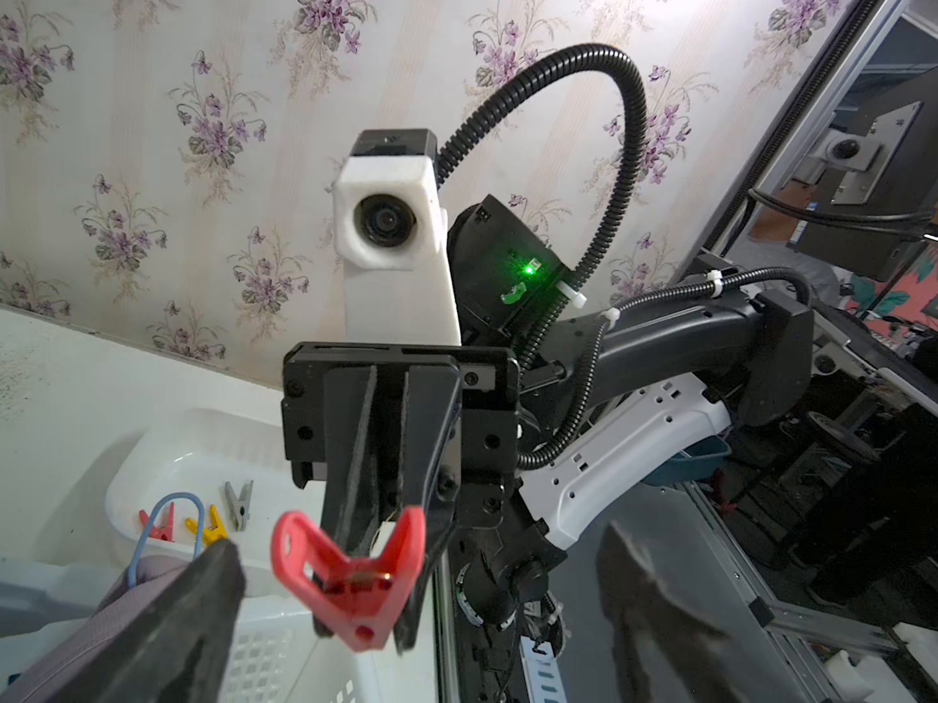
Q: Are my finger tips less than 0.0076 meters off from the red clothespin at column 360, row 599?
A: nope
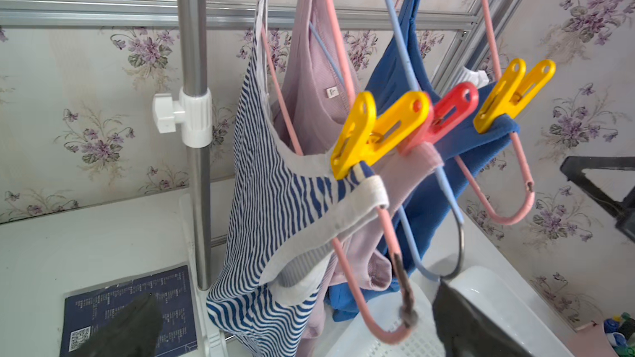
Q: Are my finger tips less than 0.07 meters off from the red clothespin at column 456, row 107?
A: nope
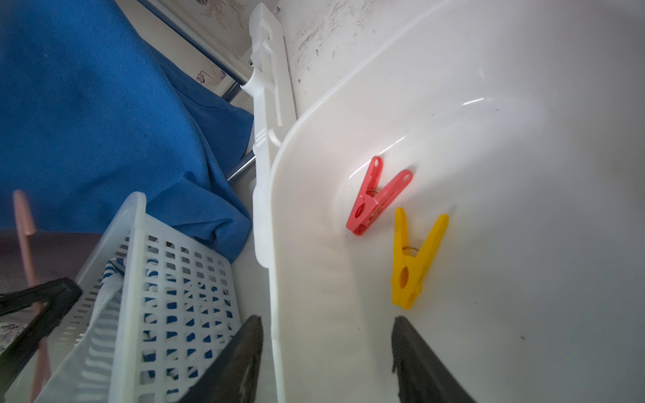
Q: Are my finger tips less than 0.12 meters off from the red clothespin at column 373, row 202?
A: yep
